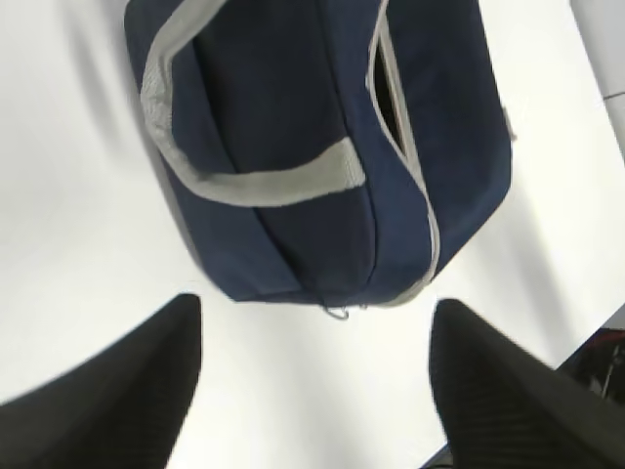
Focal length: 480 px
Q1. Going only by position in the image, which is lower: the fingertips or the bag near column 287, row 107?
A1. the fingertips

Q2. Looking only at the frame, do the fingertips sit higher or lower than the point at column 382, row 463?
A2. higher

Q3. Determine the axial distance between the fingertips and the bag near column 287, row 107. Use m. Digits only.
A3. 0.130

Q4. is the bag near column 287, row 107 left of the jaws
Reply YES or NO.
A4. YES

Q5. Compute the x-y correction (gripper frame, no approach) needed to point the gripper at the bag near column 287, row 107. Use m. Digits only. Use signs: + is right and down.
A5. [-0.015, -0.040]

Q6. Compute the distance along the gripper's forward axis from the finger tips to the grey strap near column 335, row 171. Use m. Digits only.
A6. 0.102

